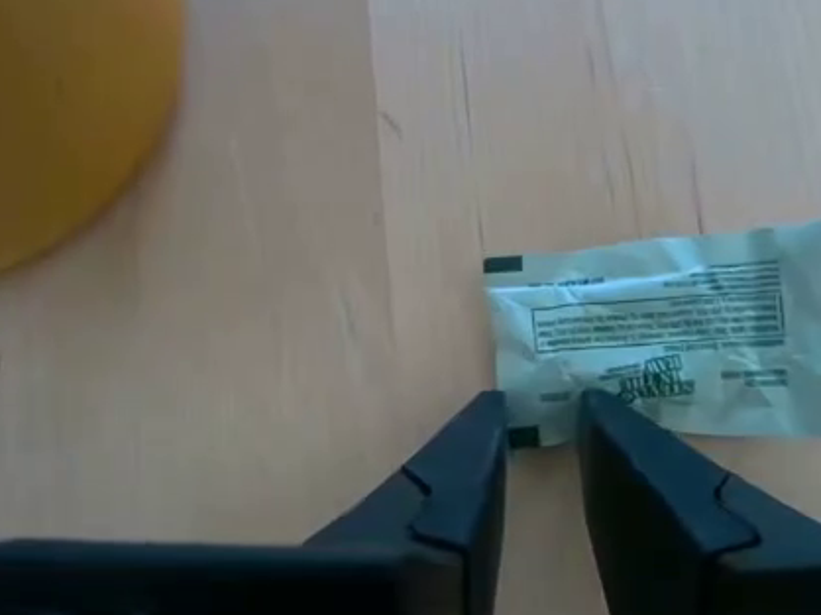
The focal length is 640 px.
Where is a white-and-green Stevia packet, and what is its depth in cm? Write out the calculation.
Pixel: (694, 325)
Edges: (671, 237), (692, 432)
Size in pixels = √((692 − 671)² + (432 − 237)²) = 196 px
Real size ≈ 3.2 cm
Distance = focal length × real size ÷ size in pixels = 640 × 3.2 ÷ 196 = 10.4 cm
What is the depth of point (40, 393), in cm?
10.6
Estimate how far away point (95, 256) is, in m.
0.111
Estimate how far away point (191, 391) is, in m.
0.106
